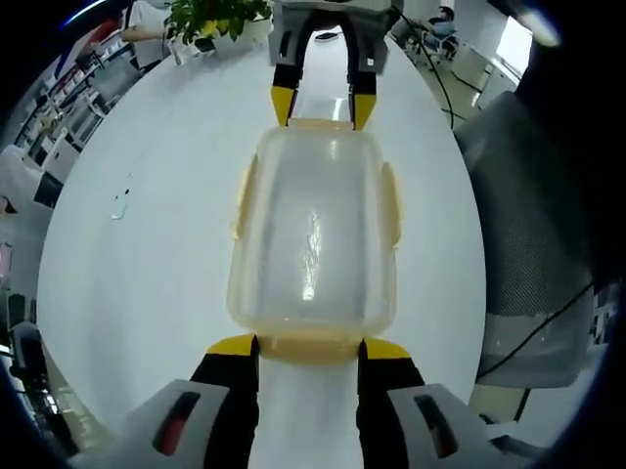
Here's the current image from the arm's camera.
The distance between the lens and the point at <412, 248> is 22.0 centimetres.
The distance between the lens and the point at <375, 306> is 17.6 centimetres.
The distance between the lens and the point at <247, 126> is 28.8 centimetres.
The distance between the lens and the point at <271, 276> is 18.1 centimetres.
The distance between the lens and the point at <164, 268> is 21.6 centimetres.
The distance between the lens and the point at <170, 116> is 32.3 centimetres.
